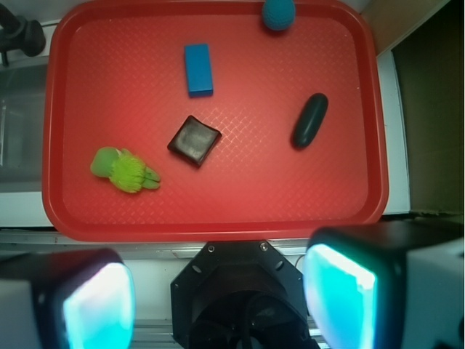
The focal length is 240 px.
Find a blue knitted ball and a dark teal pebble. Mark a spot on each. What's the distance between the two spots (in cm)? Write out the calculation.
Blue knitted ball: pixel (280, 13), depth ≈ 27.1 cm
Dark teal pebble: pixel (309, 121), depth ≈ 27.1 cm
Gap across the image ≈ 13.3 cm
Depth gap = 27.1 − 27.1 = 0.0 cm
Straight-line distance = √(gap across the image² + depth gap²) = √(13.3² + 0.0²) = 13.3 cm
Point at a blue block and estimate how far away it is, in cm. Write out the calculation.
Location: (197, 70)
Edge pixels: (196, 43), (200, 96)
Apparent size = √((200 − 196)² + (96 − 43)²) = 53 px
Real size ≈ 6.3 cm
Distance = focal length × real size / apparent size = 240 × 6.3 / 53 = 28.5 cm
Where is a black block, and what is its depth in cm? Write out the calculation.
Location: (194, 140)
Edge pixels: (183, 156), (205, 125)
Apparent size = √((205 − 183)² + (156 − 125)²) = 38 px
Real size ≈ 4.3 cm
Distance = focal length × real size / apparent size = 240 × 4.3 / 38 = 27.2 cm
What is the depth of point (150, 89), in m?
0.285
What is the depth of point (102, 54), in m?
0.286
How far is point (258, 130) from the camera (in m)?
0.287
